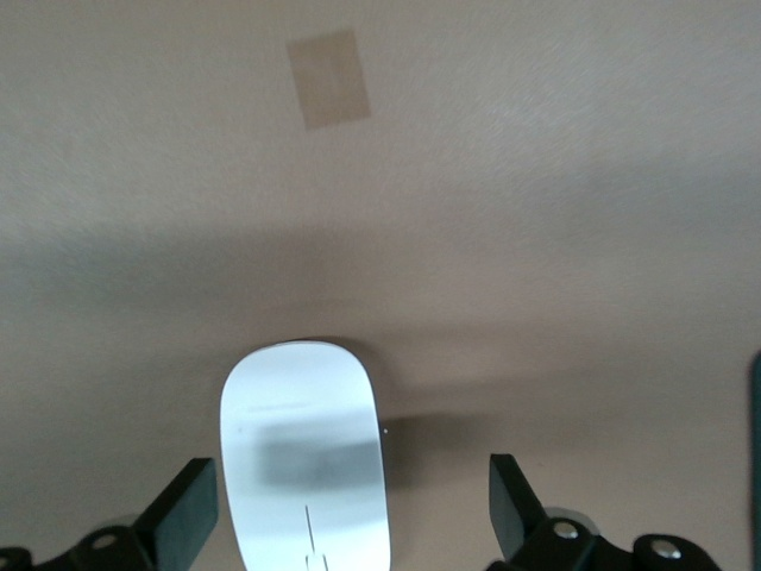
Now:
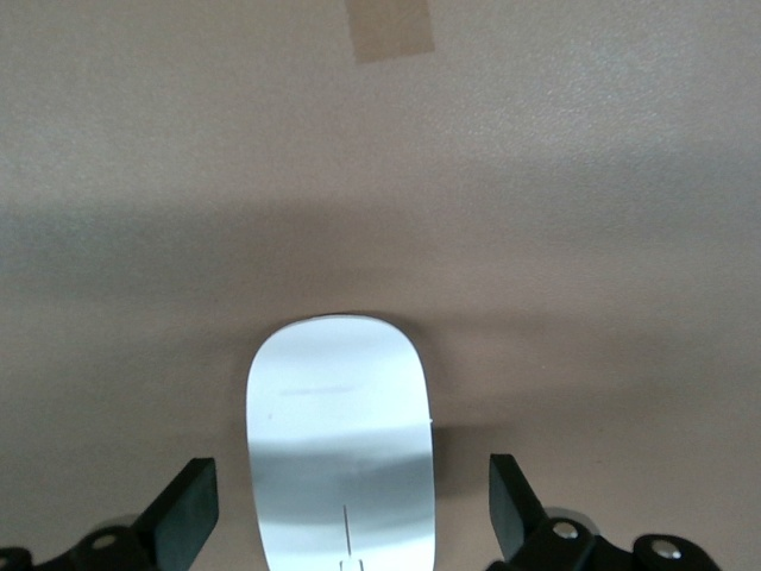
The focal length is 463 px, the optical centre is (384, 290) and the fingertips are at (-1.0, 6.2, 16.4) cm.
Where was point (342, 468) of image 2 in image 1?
[302, 473]
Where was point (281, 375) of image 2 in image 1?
[249, 395]
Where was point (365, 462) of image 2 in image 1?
[321, 464]
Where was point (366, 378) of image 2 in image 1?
[322, 395]
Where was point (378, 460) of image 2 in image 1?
[332, 462]
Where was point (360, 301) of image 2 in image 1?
[318, 327]
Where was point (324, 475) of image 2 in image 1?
[287, 479]
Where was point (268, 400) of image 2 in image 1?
[238, 416]
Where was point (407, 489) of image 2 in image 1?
[361, 489]
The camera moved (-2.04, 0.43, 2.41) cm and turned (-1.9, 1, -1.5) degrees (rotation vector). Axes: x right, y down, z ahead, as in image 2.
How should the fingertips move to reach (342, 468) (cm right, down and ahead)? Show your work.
Match in image 1: (302, 473)
Lens distortion: small
Without the rotation = (302, 473) rotated by (1.9, -1, 1.5) degrees = (290, 454)
Disparity in x = 290 - 342 = -52 px
Pixels from centre = 290 - 384 = -94 px
Depth = (focal length * move right - pixels from centre * move ahead) / disparity = (463 * (-2.04) - (-94) * 2.41) / (-52) = (-944.52 - (-226.54)) / (-52) = -717.98 / (-52) = 13.8 cm
Right of the camera = (x - centre x) * depth / focal length = (342 - 384) * 13.8 / 463 = -1.3 cm
Down from the camera = (y - centre y) * depth / focal length = (468 - 290) * 13.8 / 463 = 5.3 cm
Offset = (right, down, depth) - fingertips = (-1.3, 5.3, 13.8) - (-1.0, 6.2, 16.4) = (-0.3, -0.9, -2.6) cm
Would the fingertips close on that exact spot? maybe
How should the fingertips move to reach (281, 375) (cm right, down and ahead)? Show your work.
Match in image 1: (249, 395)
Lens distortion: small
Without the rotation = (249, 395) rotated by (1.9, -1, 1.5) degrees = (239, 376)
Disparity in x = 239 - 281 = -42 px
Pixels from centre = 239 - 384 = -145 px
Depth = (focal length * move right - pixels from centre * move ahead) / disparity = (463 * (-2.04) - (-145) * 2.41) / (-42) = (-944.52 - (-349.45)) / (-42) = -595.07 / (-42) = 14.2 cm
Right of the camera = (x - centre x) * depth / focal length = (281 - 384) * 14.2 / 463 = -3.2 cm
Down from the camera = (y - centre y) * depth / focal length = (375 - 290) * 14.2 / 463 = 2.6 cm
Offset = (right, down, depth) - fingertips = (-3.2, 2.6, 14.2) - (-1.0, 6.2, 16.4) = (-2.2, -3.6, -2.2) cm
Would the fingertips close on that exact spot? no
